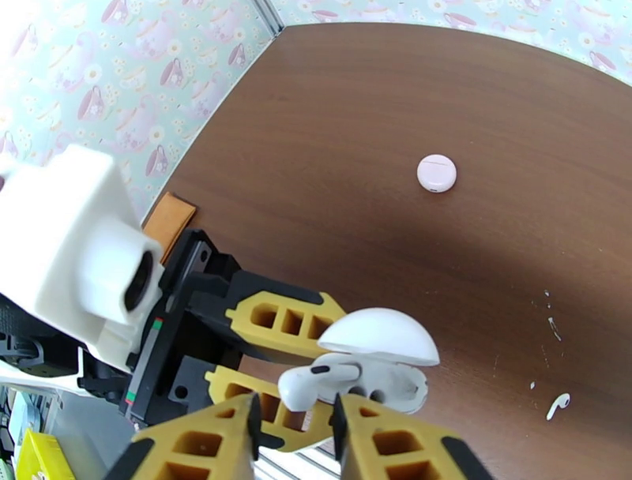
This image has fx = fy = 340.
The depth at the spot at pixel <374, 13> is 584 millimetres.
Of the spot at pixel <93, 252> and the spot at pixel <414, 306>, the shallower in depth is the spot at pixel <93, 252>.
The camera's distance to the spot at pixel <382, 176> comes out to 411 millimetres.
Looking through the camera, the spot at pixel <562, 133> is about 326 millimetres away.
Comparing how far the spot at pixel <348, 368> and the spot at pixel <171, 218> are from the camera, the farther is the spot at pixel <171, 218>.
